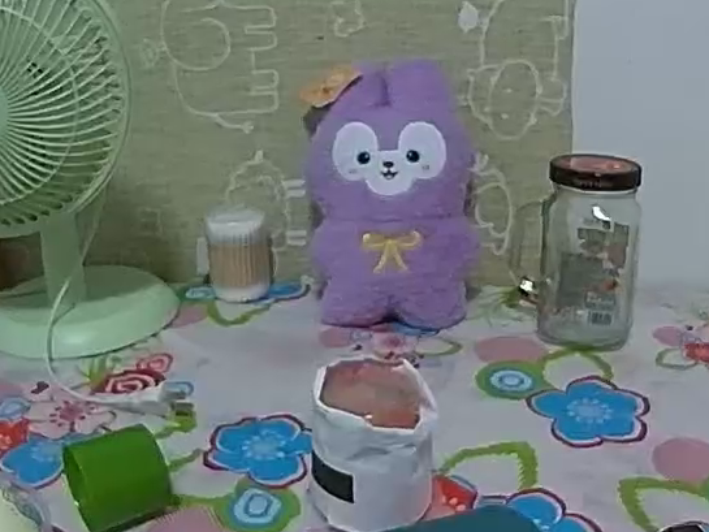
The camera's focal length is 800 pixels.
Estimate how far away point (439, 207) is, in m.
0.64
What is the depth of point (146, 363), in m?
0.62
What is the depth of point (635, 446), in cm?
47.0
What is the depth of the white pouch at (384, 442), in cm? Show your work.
Physical size ~ 6.0 cm
Endpoints: (312, 442), (432, 442)
Size in the image = 432 - 312 = 120 px
Depth = focal length * physical size / size in the image = 800 * 6.0 / 120 = 40.0 cm
